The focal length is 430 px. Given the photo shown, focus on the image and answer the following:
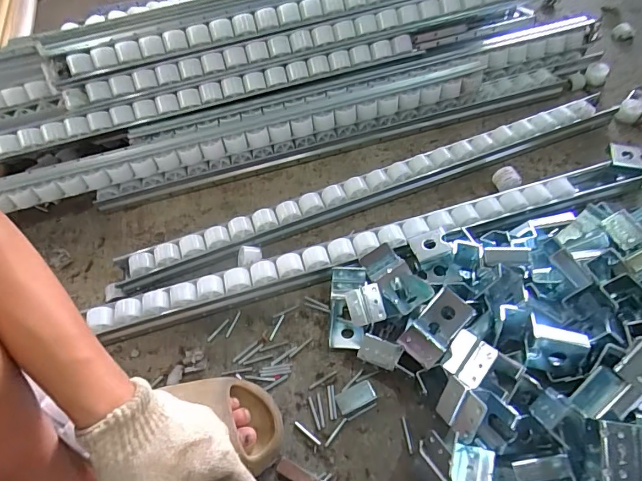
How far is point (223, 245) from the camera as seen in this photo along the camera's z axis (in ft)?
1.991

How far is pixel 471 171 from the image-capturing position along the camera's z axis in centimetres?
67.5

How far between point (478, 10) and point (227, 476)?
754mm

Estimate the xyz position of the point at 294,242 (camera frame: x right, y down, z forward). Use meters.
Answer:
(-0.040, 0.003, 0.645)

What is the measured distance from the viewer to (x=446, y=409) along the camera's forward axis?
42.9cm

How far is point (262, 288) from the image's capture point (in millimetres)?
566

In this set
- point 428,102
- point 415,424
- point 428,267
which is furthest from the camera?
point 428,102

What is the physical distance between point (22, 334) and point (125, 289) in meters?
0.324

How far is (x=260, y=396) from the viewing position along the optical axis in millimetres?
482

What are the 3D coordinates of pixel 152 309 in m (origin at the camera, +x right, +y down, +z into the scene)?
(-0.215, 0.087, 0.542)

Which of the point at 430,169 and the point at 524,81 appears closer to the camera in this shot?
the point at 430,169

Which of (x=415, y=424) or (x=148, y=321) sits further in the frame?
(x=148, y=321)

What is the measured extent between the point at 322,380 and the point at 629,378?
0.306 metres

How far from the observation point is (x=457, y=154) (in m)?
0.643

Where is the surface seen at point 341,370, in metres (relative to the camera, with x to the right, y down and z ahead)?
(0.025, 0.159, 0.521)

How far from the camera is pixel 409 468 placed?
1.498 ft

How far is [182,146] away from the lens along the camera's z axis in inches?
25.72

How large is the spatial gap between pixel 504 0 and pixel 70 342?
78.1cm

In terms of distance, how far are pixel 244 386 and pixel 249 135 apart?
0.375 m

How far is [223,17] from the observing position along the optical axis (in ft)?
2.154

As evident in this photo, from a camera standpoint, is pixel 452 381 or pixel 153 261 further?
pixel 153 261

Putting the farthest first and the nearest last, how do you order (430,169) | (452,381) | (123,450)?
(430,169), (452,381), (123,450)
